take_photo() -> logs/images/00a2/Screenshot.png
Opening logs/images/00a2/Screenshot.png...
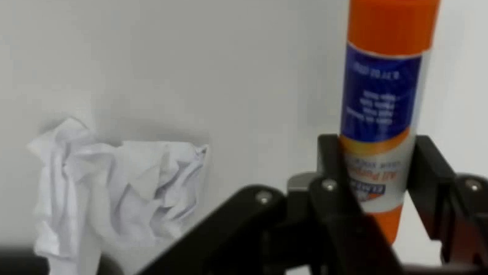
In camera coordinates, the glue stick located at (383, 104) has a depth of 5.4 inches.
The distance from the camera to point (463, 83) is 9.1 inches.
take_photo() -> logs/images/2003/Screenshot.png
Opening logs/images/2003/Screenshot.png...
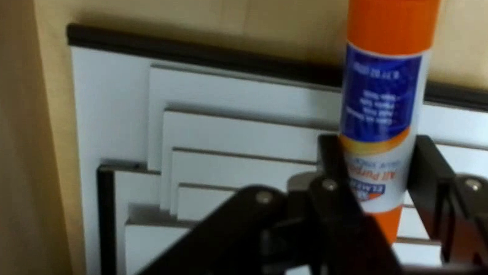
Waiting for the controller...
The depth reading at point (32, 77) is 7.2 inches.
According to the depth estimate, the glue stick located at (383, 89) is 5.4 inches from the camera.
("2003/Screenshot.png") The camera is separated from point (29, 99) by 7.2 inches.
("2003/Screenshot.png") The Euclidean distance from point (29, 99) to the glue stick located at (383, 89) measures 5.3 inches.
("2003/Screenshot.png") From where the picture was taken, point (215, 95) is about 7.3 inches away.
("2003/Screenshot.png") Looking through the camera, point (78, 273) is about 9.9 inches away.
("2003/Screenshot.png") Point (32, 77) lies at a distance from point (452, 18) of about 6.7 inches.
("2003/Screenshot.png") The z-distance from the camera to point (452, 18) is 7.0 inches.
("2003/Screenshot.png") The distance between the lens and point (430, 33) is 5.1 inches.
